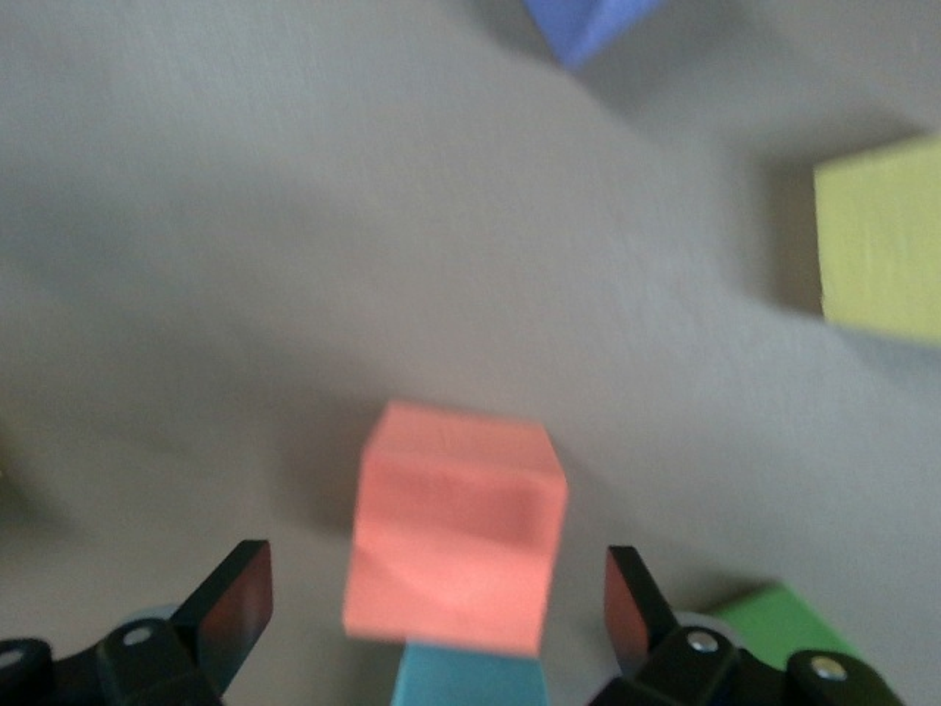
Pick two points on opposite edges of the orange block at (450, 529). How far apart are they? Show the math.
Physical span ~ 6.2 cm
Endpoints: (355, 517), (559, 543)
Apparent span = sqrt((559 - 355)**2 + (543 - 517)**2) = 206 px
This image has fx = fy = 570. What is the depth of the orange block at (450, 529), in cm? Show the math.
Distance = focal length * physical span / apparent span = 570 * 6.2 / 206 = 17.2 cm
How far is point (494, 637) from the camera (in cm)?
17.7
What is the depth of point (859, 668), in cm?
9.5
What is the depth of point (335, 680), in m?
0.24
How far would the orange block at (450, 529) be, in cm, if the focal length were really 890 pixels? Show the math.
Distance = focal length * physical span / apparent span = 890 * 6.2 / 206 = 26.8 cm
